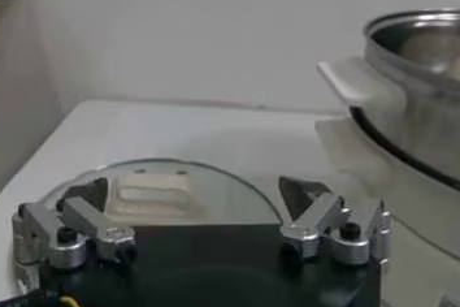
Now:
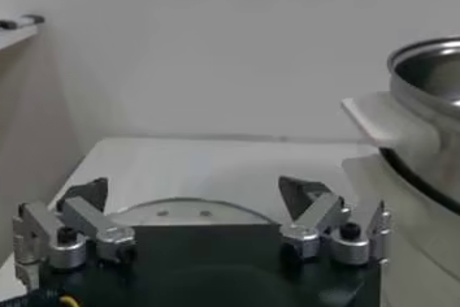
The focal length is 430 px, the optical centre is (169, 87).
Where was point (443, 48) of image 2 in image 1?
[417, 21]
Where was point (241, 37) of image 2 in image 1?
[225, 4]
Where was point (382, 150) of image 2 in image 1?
[353, 110]
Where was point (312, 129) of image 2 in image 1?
[290, 99]
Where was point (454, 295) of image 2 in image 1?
[408, 246]
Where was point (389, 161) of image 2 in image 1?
[358, 123]
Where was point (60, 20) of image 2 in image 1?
out of view
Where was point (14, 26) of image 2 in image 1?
out of view
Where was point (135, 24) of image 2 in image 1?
out of view
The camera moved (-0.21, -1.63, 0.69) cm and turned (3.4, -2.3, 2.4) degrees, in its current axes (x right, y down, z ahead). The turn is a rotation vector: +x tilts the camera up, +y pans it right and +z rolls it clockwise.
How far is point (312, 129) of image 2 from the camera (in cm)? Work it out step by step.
In image 1: (290, 99)
Lens distortion: small
Corrected for the turn = (290, 99) rotated by (-3.4, 2.3, -2.4) degrees = (310, 119)
Parallax in y = 119 - 129 = -10 px
Pixels from centre = 119 - 87 = 32 px
Depth = (focal length * move down - pixels from centre * move ahead) / parallax = (430 * (-1.63) - 32 * 0.69) / (-10) = (-700.9 - 22.08) / (-10) = -722.98 / (-10) = 72.3 cm
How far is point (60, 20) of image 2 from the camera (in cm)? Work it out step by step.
In image 1: out of view, so can't triangulate
Estimated depth: about 76.4 cm
